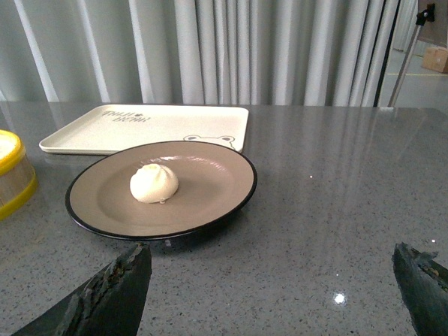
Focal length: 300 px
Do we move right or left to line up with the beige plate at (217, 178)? left
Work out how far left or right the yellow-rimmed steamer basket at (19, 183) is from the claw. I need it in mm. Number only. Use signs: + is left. 304
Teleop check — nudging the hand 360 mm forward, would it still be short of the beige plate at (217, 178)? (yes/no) No.
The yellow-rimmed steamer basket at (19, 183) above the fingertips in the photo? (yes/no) Yes.
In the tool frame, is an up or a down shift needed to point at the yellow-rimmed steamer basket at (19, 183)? down
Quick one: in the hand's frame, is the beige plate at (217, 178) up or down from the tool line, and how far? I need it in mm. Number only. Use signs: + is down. 127
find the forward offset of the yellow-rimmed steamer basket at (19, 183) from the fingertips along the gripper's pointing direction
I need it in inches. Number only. 10.4
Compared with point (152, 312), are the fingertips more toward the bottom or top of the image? Top.
